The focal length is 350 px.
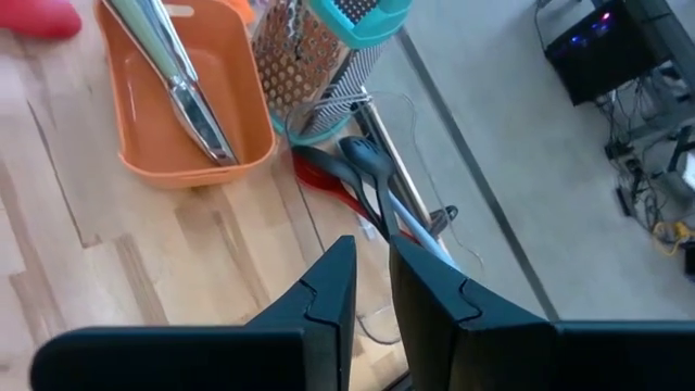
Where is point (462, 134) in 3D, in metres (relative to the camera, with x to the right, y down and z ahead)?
(0.608, -0.305, 1.852)

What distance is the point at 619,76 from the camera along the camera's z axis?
2.126 metres

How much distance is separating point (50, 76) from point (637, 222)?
288.2 cm

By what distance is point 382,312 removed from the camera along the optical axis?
0.447 m

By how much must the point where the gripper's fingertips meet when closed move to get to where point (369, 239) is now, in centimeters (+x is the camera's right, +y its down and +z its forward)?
(2.1, 4.4, 36.2)

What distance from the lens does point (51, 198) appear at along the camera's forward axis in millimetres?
343

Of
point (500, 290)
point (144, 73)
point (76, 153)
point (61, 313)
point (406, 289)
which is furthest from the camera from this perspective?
point (500, 290)

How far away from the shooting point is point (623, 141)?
2344 millimetres

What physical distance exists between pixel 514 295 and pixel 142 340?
1.866m

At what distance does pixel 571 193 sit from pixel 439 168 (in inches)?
37.75

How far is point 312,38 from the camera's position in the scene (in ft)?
1.144

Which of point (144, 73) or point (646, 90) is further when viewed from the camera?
point (646, 90)

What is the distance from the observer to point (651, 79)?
2347 millimetres

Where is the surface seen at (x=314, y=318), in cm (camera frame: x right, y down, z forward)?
(-0.5, 2.1, 6.0)

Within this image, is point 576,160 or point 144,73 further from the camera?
point 576,160

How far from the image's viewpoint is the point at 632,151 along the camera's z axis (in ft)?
7.689

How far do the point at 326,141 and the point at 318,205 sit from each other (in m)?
0.091

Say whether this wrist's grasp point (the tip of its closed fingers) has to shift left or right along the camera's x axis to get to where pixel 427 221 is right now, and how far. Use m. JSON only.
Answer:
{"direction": "right", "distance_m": 0.101}

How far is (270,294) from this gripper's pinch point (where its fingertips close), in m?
0.320

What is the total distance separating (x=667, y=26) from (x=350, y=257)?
2912 millimetres

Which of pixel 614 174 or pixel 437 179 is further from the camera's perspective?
pixel 614 174

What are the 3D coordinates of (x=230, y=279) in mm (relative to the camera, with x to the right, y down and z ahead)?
(-126, 95, 387)

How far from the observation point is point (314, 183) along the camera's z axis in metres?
0.424

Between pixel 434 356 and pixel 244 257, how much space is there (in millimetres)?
355

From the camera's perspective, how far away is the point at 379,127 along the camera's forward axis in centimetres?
51.3

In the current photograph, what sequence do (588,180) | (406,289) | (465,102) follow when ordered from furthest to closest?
1. (588,180)
2. (465,102)
3. (406,289)

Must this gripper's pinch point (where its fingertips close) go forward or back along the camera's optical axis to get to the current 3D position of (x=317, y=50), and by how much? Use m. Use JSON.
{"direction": "forward", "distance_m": 0.245}
